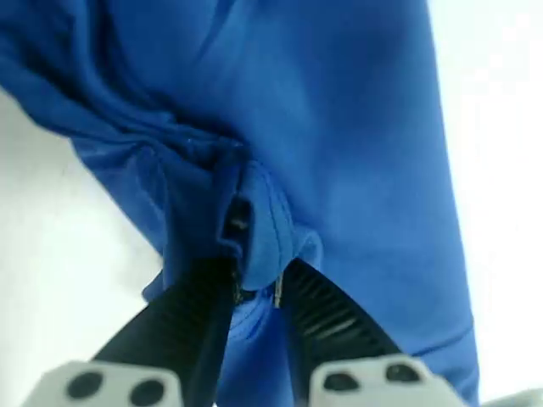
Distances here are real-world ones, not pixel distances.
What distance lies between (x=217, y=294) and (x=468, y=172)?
0.10 metres

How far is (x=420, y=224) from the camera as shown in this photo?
13.7cm

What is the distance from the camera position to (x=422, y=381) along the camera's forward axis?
0.07 m

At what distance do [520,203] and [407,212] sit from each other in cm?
4.4

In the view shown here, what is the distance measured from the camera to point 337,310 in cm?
9.9

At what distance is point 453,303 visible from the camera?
151 mm

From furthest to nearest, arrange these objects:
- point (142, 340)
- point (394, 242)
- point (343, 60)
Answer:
point (394, 242)
point (343, 60)
point (142, 340)

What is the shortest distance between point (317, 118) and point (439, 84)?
40 mm

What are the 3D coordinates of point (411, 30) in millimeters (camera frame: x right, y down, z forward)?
(38, -50, 111)

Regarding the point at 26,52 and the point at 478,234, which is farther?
the point at 478,234

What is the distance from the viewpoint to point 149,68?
117mm

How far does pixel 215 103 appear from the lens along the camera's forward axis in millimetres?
120

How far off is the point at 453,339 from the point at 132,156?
144 millimetres

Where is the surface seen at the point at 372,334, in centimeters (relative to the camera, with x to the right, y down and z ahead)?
(2.2, 3.1, 9.0)

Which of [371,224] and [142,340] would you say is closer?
[142,340]

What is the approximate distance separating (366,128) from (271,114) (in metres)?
0.03

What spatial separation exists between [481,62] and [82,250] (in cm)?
15.8

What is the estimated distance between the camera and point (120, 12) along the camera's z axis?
0.363ft

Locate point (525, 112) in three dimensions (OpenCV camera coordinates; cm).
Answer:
(8.2, -3.1, 12.8)

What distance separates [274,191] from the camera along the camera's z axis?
0.13m

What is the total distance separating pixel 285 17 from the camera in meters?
0.11

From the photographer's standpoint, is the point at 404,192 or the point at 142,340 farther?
the point at 404,192

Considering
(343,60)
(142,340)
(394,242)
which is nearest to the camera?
(142,340)
